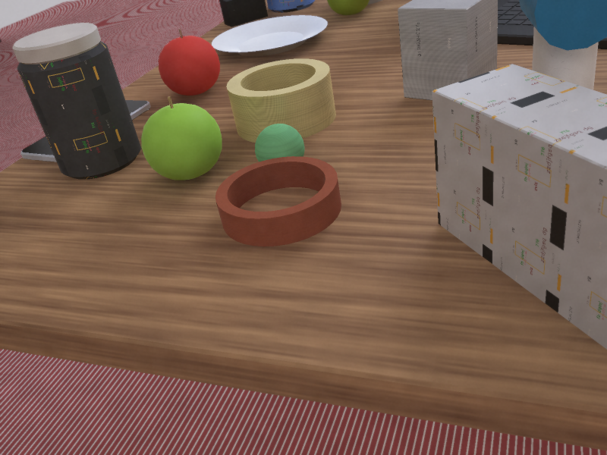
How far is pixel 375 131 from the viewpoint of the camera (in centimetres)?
56.7

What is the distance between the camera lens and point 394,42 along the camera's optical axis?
0.79 m

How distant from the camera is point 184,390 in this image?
134.5 centimetres

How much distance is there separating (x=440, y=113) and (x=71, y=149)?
13.89 inches

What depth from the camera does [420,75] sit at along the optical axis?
0.60 metres

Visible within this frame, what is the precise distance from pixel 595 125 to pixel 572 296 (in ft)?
0.29

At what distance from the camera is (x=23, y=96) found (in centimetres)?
350.8

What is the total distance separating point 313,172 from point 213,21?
4.18 metres

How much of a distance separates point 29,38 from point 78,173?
0.419 feet

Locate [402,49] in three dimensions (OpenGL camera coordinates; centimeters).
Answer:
(9.8, 17.7, -59.7)

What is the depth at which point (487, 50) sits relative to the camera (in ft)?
1.94

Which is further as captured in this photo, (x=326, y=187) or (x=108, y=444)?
(x=108, y=444)

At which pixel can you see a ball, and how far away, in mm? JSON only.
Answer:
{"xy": [278, 142], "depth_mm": 496}

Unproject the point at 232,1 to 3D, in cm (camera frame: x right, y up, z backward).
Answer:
(-11.6, 37.0, -98.3)

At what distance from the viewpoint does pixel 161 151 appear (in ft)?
1.66

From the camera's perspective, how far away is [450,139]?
1.209 ft

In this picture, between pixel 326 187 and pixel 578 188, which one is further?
pixel 326 187

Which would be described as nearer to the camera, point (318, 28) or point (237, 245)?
point (237, 245)
